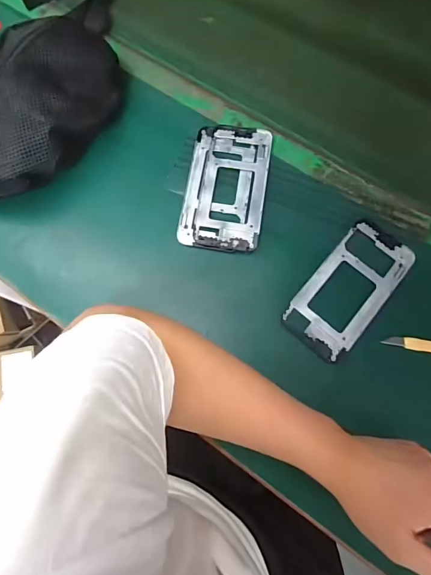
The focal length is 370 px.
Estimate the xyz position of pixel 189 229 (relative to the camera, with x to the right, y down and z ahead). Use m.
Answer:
(-0.031, -0.070, 0.423)

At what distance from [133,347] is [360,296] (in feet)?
0.900

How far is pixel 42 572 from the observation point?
0.121m

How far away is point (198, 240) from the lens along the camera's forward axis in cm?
42.1

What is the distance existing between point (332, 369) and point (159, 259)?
223mm

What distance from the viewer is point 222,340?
415 mm

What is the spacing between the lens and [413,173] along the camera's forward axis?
1.693 feet

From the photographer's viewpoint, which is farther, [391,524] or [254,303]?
[254,303]

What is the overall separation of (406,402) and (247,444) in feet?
0.563

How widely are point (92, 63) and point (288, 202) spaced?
0.933 ft

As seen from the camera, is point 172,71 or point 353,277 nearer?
point 353,277

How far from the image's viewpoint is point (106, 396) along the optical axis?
0.636ft

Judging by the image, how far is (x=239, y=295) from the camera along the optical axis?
422 mm

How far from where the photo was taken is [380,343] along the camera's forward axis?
0.409 m

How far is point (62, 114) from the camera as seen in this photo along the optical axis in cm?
37.4

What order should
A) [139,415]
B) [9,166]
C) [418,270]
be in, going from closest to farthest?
[139,415] < [9,166] < [418,270]

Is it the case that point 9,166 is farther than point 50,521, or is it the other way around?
point 9,166

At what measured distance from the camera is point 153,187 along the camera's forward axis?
0.442 metres

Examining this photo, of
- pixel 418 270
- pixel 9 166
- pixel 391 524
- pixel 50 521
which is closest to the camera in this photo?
pixel 50 521

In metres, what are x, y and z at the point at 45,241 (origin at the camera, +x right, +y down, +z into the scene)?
(-0.200, -0.055, 0.423)

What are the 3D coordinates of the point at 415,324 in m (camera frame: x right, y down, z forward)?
(0.212, 0.036, 0.411)

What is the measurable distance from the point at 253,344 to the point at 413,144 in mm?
371

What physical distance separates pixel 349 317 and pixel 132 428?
279mm
